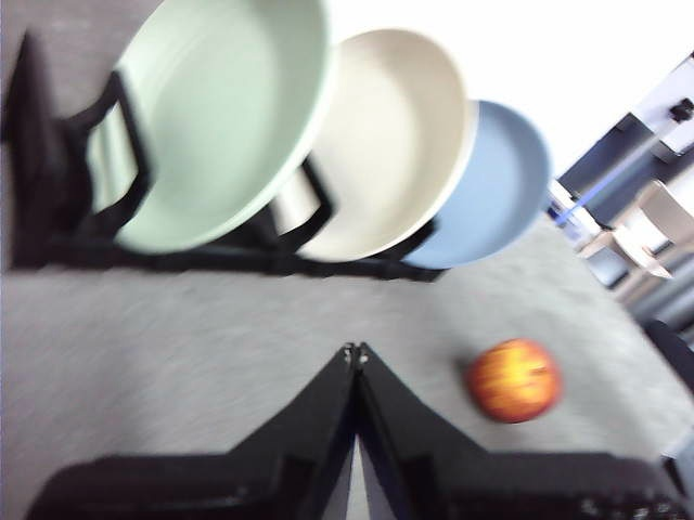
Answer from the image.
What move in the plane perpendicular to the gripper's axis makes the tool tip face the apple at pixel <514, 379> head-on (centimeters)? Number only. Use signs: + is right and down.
(13.6, 17.2)
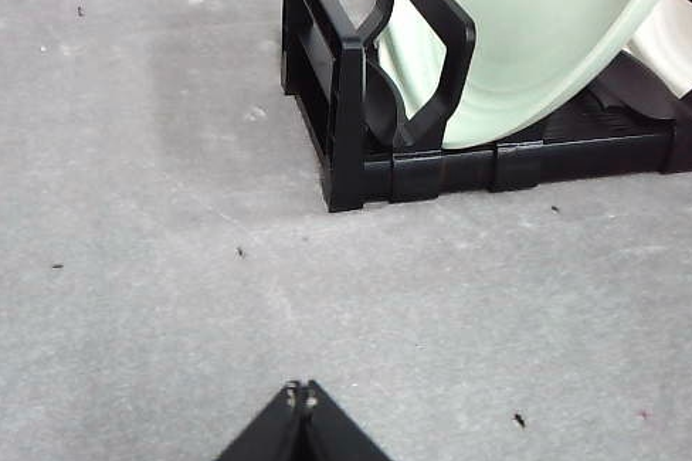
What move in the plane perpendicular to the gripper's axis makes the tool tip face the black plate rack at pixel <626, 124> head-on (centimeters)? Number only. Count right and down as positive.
(16.6, -2.7)
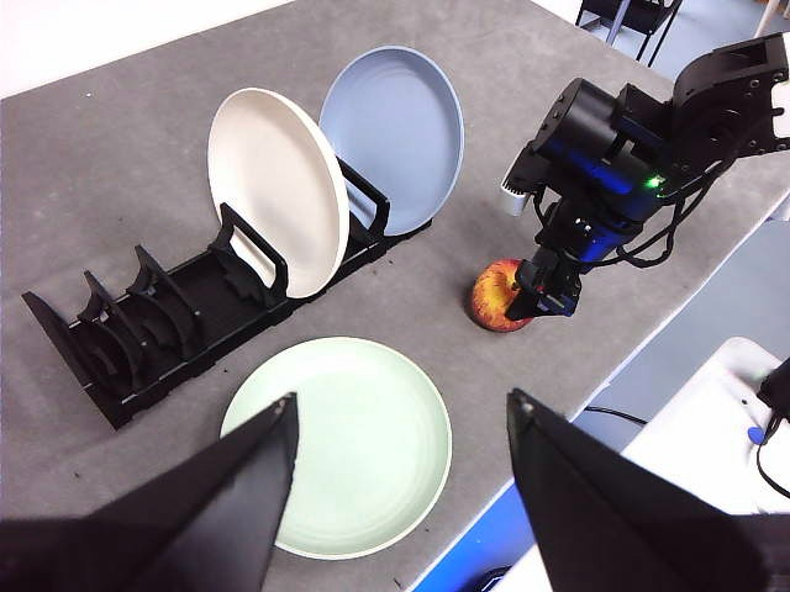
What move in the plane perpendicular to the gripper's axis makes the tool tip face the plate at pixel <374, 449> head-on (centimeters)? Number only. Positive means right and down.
(-2.7, 23.6)
